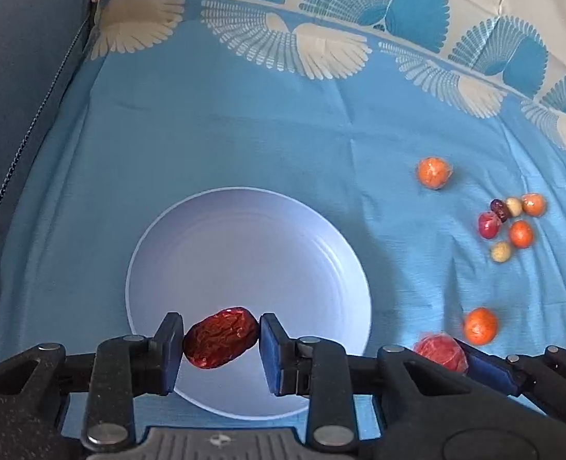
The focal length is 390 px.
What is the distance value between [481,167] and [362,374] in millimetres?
491

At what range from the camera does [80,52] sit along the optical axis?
404mm

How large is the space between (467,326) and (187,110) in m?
0.37

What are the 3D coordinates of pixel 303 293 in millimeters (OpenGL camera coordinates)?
(18, -52, -316)

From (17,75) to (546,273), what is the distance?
2.085ft

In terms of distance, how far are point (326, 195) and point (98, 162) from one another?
22.6 centimetres

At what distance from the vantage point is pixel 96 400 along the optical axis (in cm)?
6.5

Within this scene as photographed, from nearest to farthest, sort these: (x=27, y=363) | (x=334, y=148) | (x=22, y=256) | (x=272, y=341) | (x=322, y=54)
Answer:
(x=27, y=363) → (x=272, y=341) → (x=22, y=256) → (x=334, y=148) → (x=322, y=54)

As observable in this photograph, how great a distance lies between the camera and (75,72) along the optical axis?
1.305 feet

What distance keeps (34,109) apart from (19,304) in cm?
19.1

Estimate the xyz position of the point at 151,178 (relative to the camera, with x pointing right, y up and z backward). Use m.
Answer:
(-0.120, 0.048, -0.336)

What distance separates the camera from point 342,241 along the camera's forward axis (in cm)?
33.4

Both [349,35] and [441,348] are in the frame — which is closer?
[441,348]

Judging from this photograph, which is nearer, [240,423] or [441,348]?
[441,348]

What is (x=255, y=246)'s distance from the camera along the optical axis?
32.7 centimetres

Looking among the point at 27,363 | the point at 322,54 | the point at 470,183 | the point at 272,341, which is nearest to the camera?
the point at 27,363

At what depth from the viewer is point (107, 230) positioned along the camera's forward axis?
11.55 inches

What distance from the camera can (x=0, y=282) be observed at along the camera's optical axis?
234 millimetres

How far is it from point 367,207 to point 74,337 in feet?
1.00

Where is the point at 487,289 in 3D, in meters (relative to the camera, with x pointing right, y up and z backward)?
(0.231, -0.065, -0.385)

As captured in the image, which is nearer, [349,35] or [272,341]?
[272,341]

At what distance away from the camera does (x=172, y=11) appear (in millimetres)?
481

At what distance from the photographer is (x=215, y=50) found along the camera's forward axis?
1.546 ft
